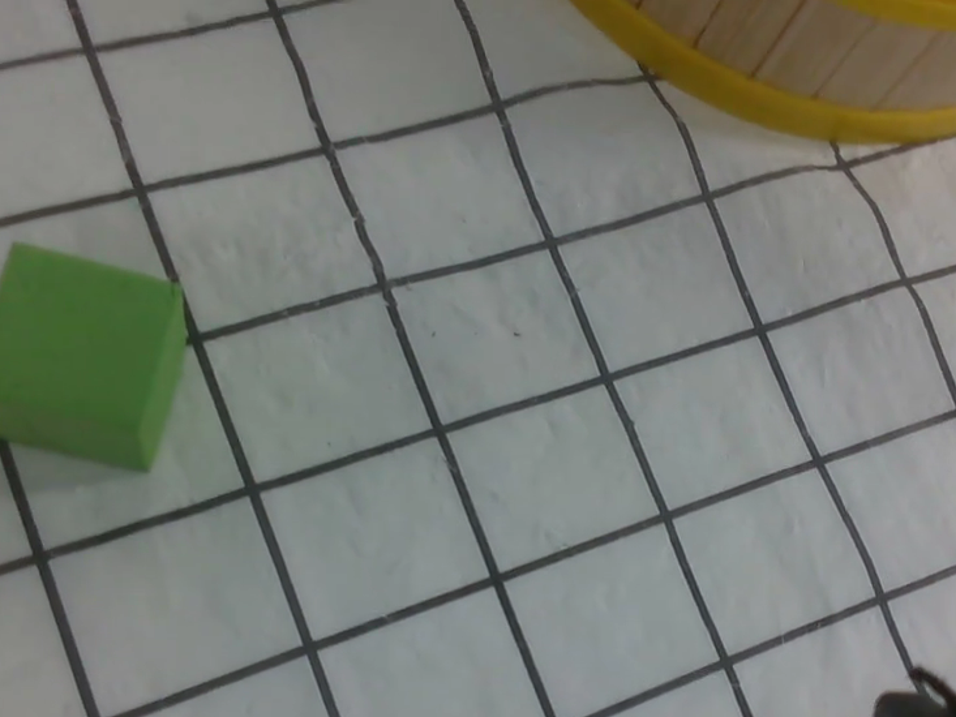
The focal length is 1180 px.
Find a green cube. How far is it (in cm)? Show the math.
Pixel: (77, 355)
Edge pixels: (55, 451), (104, 263)
Size in the image = sqrt((104 - 55)**2 + (451 - 263)**2) = 194 px
Real size ~ 4.3 cm
Depth = focal length * real size / size in the image = 1180 * 4.3 / 194 = 26.2 cm
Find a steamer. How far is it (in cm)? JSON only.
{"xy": [853, 78], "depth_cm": 31.2}
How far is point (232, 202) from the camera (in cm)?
29.5
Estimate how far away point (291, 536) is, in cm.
27.7
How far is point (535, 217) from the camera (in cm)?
31.8
